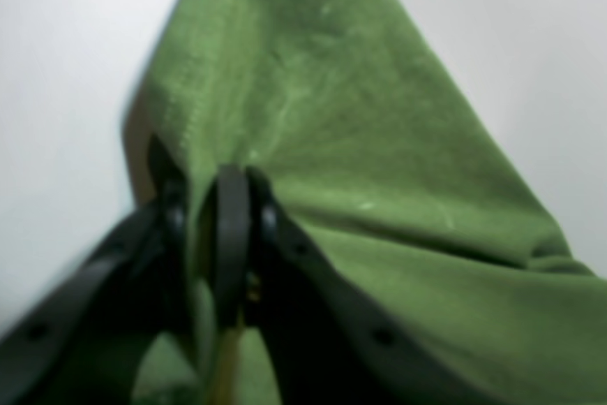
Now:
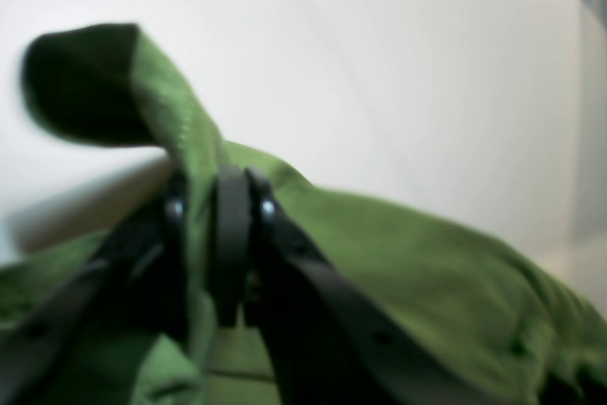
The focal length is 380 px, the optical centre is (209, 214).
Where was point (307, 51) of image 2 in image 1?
out of view
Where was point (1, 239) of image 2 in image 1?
hidden
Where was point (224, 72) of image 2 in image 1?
[514, 10]
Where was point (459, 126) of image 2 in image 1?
out of view
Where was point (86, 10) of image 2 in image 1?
out of view
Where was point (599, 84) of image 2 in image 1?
out of view
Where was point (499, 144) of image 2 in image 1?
out of view
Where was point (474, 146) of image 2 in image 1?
out of view
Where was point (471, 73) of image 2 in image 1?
out of view
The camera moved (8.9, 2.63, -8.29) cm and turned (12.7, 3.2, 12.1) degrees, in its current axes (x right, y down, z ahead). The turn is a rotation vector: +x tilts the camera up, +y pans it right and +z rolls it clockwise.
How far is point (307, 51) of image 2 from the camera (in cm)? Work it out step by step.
In image 1: out of view, so can't triangulate
Depth ≈ 28.7 cm
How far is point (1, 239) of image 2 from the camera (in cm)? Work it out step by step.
In image 1: hidden, so can't triangulate
Depth ≈ 19.8 cm
